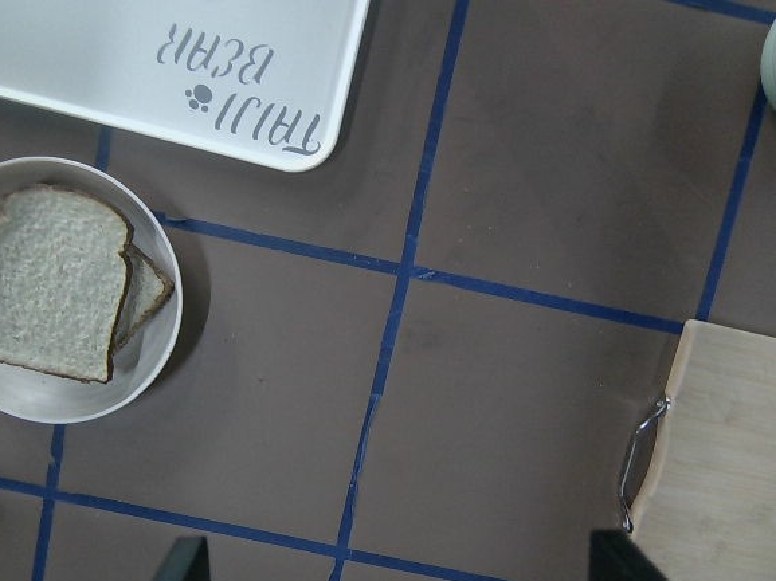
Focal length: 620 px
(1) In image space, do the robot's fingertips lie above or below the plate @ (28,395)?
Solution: In the frame, the robot's fingertips are below the plate @ (28,395).
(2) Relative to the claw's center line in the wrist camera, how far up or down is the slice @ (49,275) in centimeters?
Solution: You need 5.9 centimetres up.
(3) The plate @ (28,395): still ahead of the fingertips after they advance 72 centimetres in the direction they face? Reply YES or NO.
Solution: NO.
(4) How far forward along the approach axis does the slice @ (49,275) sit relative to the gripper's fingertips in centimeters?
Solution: 29.5 centimetres more.
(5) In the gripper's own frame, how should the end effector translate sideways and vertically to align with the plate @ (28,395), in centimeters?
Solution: The gripper should go 26.6 centimetres to the left and 3.7 centimetres down.
